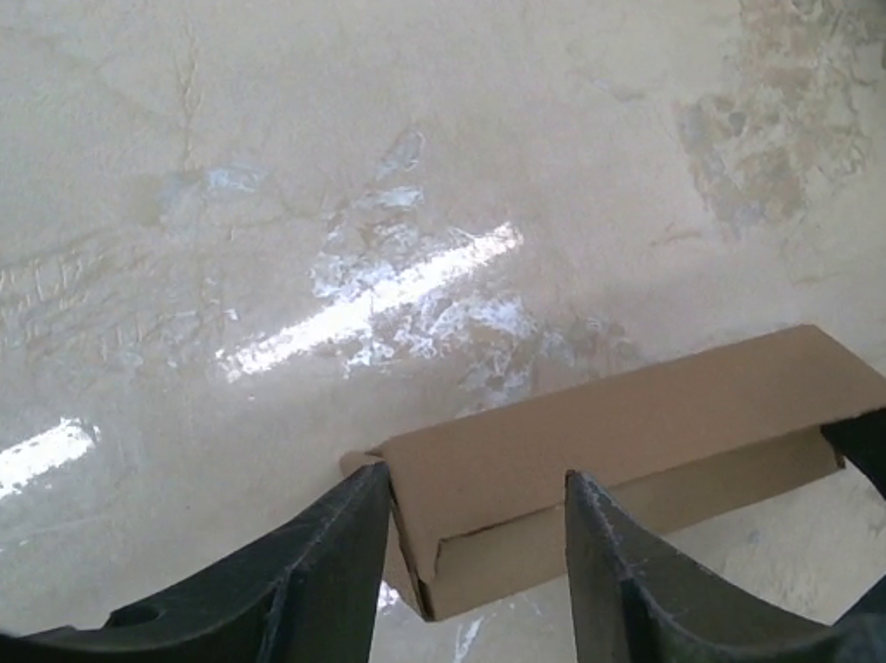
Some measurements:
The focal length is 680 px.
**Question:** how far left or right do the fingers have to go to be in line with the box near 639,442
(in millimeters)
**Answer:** 51 mm to the right.

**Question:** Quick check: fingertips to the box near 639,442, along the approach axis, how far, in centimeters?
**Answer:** That'd be 5.0 cm.

